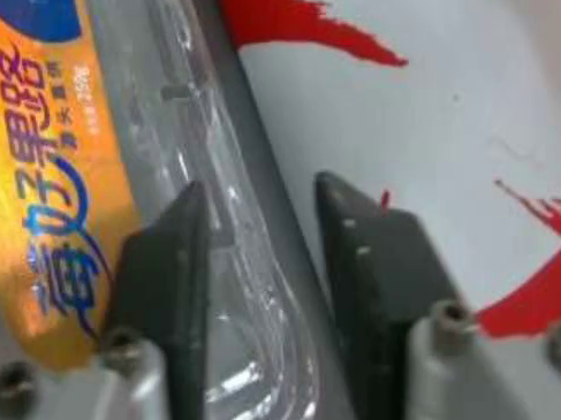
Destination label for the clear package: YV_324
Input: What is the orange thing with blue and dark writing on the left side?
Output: It looks like a printed label on a clear package.
Input: Depth-wise, which is further back, point (266, 74) or point (535, 37)?
Output: Point (266, 74)
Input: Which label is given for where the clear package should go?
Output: The clear package should go to YV_324.
Input: Please compare the spot @ (9, 102) and point (383, 27) and say which is nearer to the camera.
Output: The spot @ (9, 102)
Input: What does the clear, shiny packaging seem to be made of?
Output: Transparent plastic
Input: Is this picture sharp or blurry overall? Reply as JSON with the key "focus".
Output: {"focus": "blurry"}
Input: If I'm looking through this camera, how far away is point (19, 91)? Roughly is fine. Don't use digits.
Output: Four inches
Input: which one is more distant point (303, 121) or point (61, 184)
Output: Point (303, 121)
